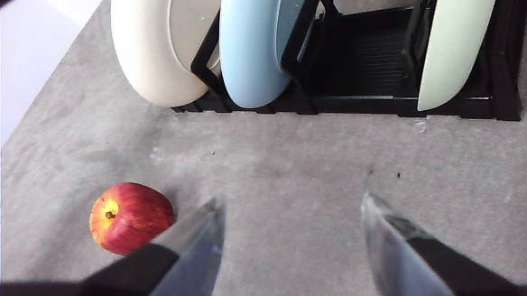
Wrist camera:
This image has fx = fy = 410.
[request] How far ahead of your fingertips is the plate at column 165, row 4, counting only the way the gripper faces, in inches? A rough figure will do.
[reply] 11
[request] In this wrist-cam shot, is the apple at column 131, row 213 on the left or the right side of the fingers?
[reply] left
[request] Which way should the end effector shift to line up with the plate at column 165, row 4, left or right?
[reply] left
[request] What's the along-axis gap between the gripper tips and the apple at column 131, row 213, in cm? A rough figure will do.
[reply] 22
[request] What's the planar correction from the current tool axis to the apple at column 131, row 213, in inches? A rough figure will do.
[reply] 6 to the left and 6 down
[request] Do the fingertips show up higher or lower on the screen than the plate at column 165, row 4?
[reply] lower
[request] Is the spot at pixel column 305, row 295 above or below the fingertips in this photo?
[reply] below
